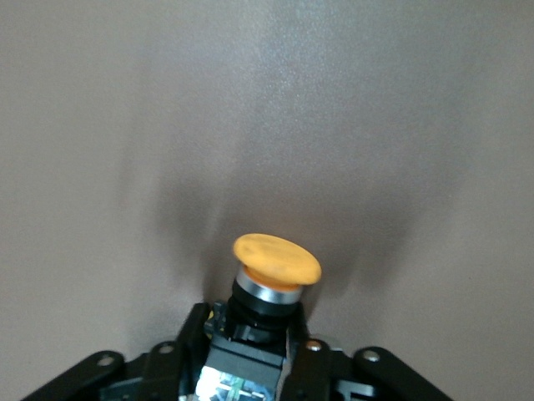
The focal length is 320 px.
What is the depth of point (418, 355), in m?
0.161
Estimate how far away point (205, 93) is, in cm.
15.2
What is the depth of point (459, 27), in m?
0.142
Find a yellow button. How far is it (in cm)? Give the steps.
Location: (277, 263)
Endpoints: (234, 246), (318, 280)
Size in pixels = √((318 - 234)² + (280 - 246)²) = 91 px
Actual size ≈ 3.7 cm
Distance = focal length · actual size / size in pixels = 320 · 3.7 / 91 = 13.0 cm
